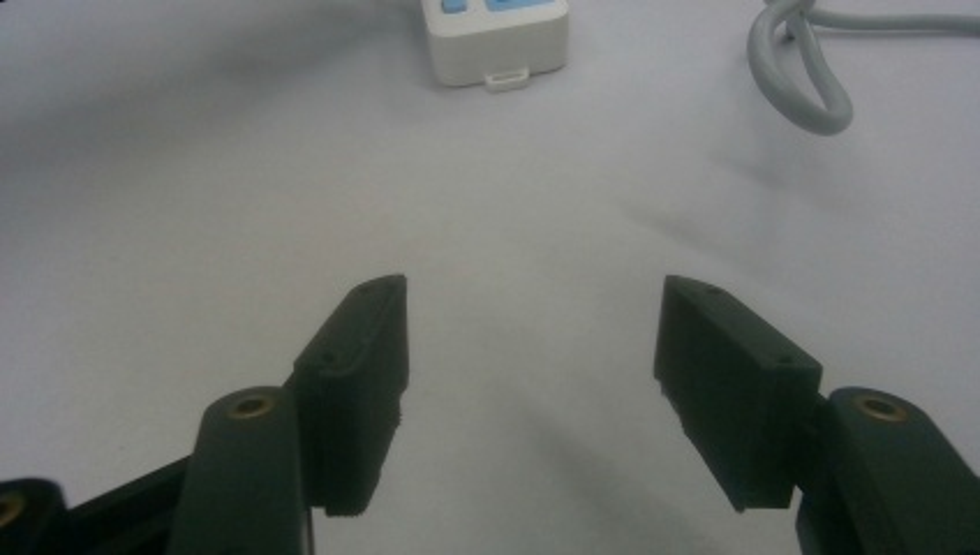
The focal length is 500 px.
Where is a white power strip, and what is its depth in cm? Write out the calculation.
Position in the image: (498, 40)
Edge pixels: (431, 46), (565, 46)
Apparent size = 565 − 431 = 134 px
Actual size ≈ 6.7 cm
Depth = focal length × actual size / apparent size = 500 × 6.7 / 134 = 25.0 cm
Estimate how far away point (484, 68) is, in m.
0.252
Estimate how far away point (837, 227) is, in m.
0.186
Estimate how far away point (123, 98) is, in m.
0.278
